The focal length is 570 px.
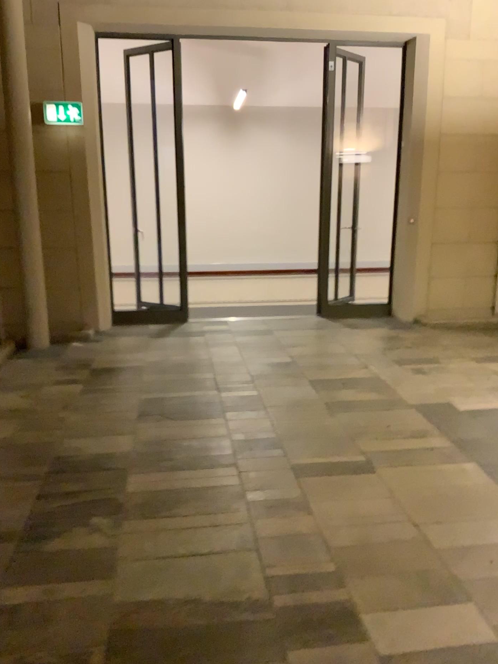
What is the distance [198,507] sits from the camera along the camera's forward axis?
9.20ft

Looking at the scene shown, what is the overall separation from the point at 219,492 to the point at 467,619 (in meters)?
1.30

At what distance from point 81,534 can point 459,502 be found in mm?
1831

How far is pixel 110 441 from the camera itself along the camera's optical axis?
139 inches

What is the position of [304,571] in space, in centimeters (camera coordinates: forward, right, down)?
(234, 23, 98)

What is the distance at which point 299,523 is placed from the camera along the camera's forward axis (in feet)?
8.77

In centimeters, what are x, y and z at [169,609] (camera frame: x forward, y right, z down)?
(213, -30, 103)

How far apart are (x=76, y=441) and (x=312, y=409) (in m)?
1.61

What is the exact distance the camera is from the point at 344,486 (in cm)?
301

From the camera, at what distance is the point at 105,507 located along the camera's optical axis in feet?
9.19

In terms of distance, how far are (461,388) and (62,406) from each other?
3028 mm

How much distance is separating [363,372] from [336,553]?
258cm

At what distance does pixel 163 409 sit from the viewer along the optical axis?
4032 millimetres

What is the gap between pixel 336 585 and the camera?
2266mm

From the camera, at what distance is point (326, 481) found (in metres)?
3.07

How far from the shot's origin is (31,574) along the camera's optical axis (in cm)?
232

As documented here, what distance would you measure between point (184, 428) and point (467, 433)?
5.98 ft

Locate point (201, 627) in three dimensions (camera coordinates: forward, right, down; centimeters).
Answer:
(204, -17, 105)
